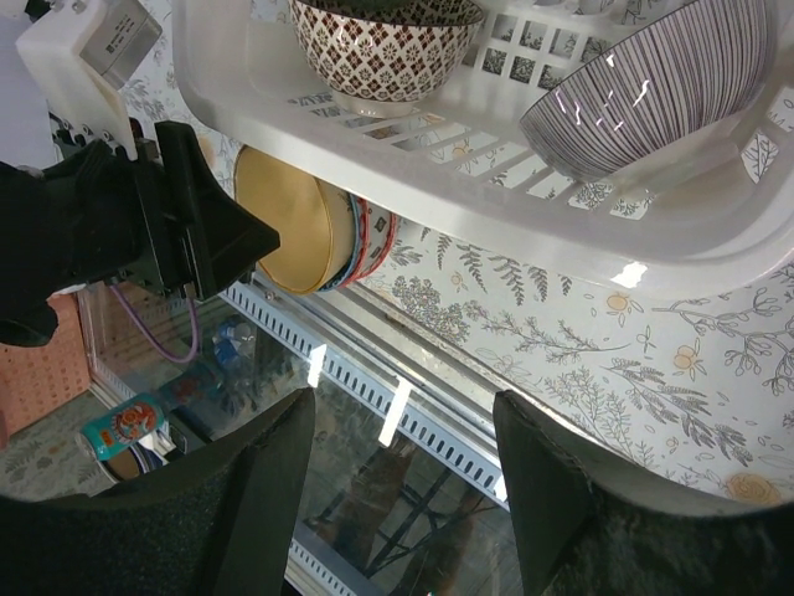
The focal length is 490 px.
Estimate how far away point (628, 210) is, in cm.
23.0
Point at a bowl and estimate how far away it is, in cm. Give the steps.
Pixel: (381, 61)
Edge pixels: (307, 58), (462, 58)
Apparent size = 462 − 307 = 155 px
Physical size ≈ 8.8 cm
Distance from the camera = focal length × physical size ÷ apparent size = 490 × 8.8 ÷ 155 = 27.8 cm
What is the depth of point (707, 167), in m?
0.209
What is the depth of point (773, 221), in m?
0.157
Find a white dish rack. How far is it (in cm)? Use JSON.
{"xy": [453, 167], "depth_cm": 25.7}
